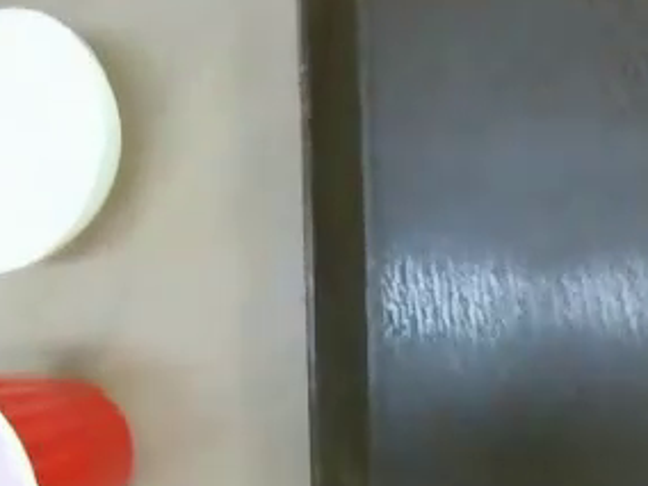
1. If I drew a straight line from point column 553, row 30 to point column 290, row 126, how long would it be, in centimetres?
11.6 cm
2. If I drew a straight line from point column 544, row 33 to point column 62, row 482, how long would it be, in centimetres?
25.4 cm
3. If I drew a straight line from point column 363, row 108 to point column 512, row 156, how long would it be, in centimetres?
6.3 cm
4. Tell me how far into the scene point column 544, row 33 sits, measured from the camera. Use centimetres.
32.1 cm
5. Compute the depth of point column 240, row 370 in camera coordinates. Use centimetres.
35.2 cm
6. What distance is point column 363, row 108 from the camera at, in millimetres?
338 mm
